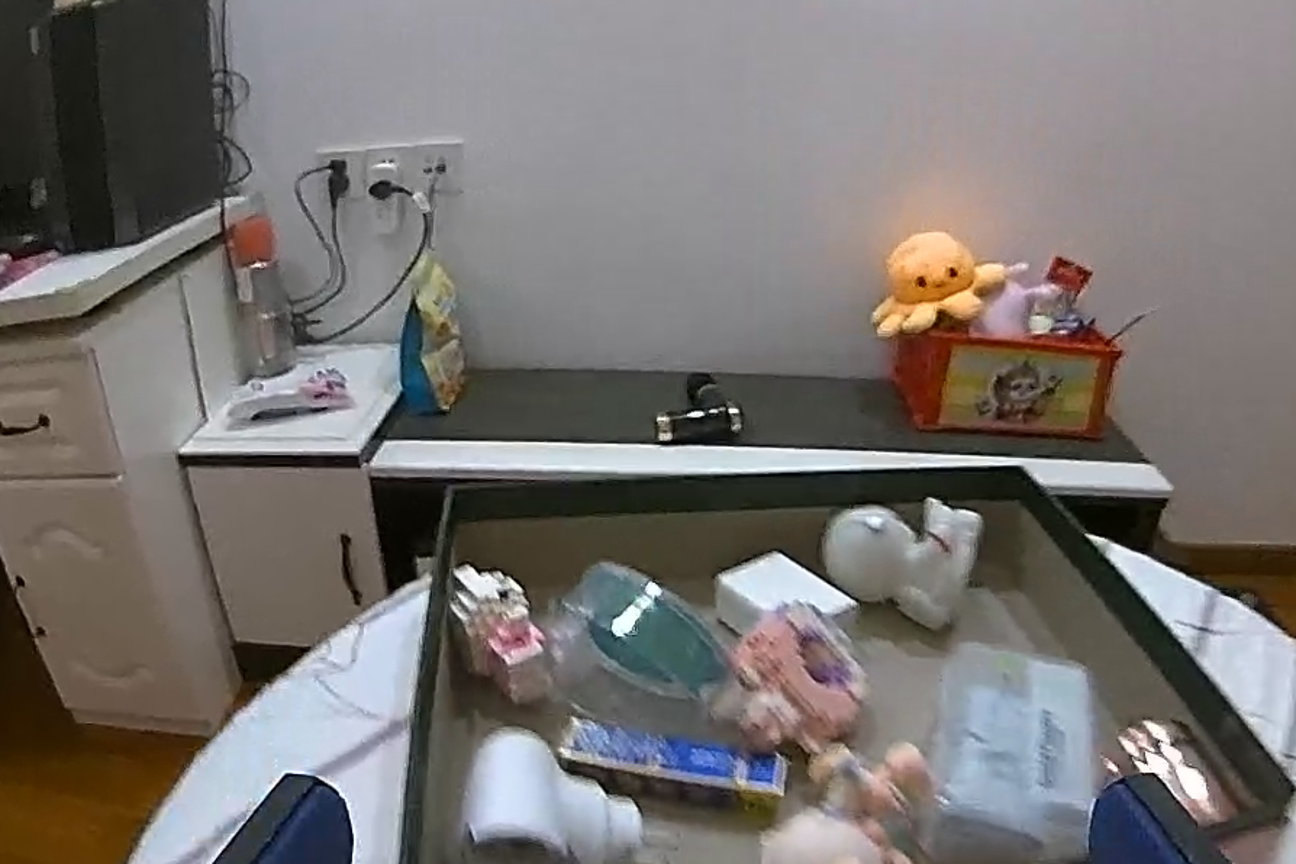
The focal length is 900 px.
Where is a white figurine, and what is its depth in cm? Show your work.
Position in the image: (874, 554)
Edge pixels: (827, 530), (971, 576)
Apparent size = √((971 − 827)² + (576 − 530)²) = 151 px
Physical size ≈ 6.7 cm
Depth = focal length × physical size / apparent size = 900 × 6.7 / 151 = 39.9 cm
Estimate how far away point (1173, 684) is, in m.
0.307
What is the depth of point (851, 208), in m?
1.375
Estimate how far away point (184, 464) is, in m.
1.129
